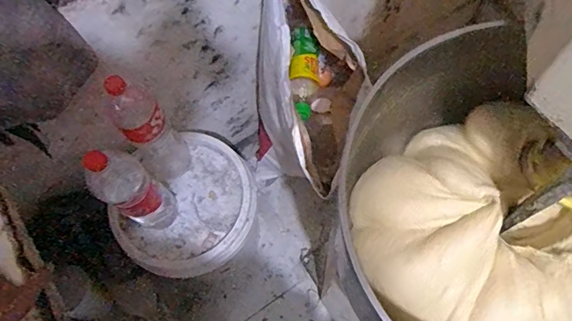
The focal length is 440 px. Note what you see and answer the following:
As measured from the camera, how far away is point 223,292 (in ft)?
4.154

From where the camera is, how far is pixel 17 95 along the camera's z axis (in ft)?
2.215

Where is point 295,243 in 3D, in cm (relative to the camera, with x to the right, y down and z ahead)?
(2.7, 24.3, 129.1)

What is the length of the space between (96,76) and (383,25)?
0.791 metres

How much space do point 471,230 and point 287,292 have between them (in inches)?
28.90

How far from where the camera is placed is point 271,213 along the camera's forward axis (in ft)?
4.377

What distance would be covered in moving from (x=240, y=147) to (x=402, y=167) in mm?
713

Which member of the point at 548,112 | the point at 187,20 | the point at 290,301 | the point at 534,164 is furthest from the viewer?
the point at 290,301

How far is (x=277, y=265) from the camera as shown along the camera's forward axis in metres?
1.276

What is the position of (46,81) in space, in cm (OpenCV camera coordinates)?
(-36.7, -12.1, 68.9)

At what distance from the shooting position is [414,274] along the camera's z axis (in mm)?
642

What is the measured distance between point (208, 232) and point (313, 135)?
341 millimetres

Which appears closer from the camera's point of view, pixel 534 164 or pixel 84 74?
pixel 534 164

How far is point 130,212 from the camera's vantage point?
82.1 centimetres

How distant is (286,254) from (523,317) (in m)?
0.766

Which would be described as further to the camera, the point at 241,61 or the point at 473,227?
the point at 241,61

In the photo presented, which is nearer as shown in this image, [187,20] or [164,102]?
[187,20]

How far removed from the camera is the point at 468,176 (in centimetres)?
63.4

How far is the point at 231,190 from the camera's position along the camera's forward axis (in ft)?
3.194

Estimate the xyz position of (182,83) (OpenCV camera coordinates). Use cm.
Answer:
(-21.8, -16.3, 94.3)

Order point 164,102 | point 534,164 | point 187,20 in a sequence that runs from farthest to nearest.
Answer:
point 164,102 → point 187,20 → point 534,164

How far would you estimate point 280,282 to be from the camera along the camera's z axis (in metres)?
1.261

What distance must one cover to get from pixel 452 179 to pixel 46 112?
2.094 feet
